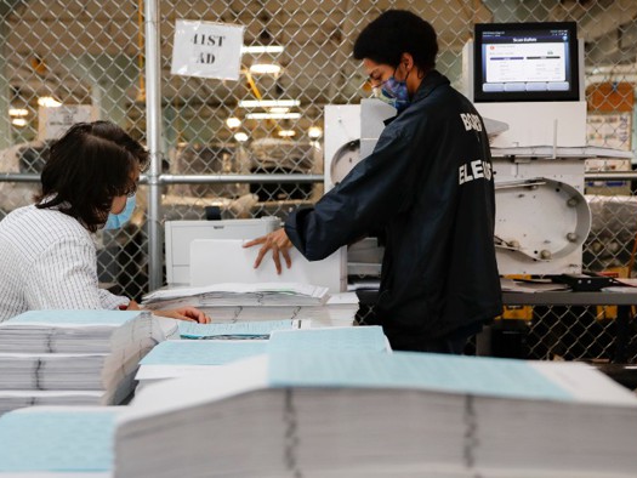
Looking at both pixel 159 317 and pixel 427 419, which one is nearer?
pixel 427 419

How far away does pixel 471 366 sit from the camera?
700 mm

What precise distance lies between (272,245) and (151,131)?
1.20 m

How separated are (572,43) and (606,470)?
8.69 ft

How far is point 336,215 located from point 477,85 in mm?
1169

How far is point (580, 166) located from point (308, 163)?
1684 mm

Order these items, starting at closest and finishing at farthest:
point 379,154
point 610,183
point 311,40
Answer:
point 379,154, point 610,183, point 311,40

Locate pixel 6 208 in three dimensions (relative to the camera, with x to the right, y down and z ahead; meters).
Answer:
(-2.27, -0.23, 4.74)

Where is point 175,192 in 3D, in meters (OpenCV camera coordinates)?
(-1.10, -0.36, 5.07)

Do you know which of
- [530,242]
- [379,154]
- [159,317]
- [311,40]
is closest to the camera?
[159,317]

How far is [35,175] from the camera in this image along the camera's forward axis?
3.16 metres

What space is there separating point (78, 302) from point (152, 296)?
54 cm

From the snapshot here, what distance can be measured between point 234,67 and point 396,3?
17.0 feet

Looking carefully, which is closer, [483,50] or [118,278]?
[483,50]

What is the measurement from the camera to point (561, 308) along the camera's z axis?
4.27m

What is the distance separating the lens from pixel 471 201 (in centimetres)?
221

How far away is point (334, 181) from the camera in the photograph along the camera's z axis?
2.80m

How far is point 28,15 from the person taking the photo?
8.78 metres

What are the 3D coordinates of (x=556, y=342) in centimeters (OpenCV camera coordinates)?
(142, 62, 410)

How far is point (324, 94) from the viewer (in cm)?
1569

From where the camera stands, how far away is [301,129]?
16.2 meters

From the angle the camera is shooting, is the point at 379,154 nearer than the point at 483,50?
Yes

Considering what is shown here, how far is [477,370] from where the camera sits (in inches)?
27.0
